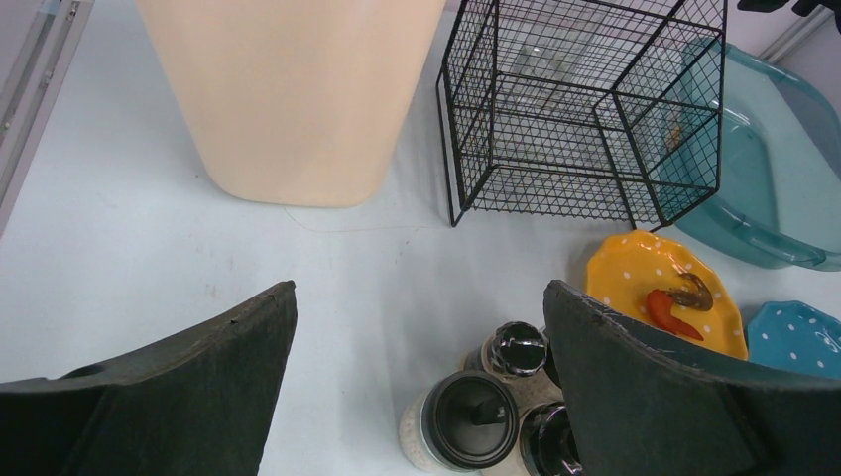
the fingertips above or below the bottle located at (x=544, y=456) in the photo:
Above.
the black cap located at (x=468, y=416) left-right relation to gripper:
Right.
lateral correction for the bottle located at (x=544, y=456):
Right.
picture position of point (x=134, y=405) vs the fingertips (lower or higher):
Lower.
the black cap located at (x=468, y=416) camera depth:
27.2 centimeters.
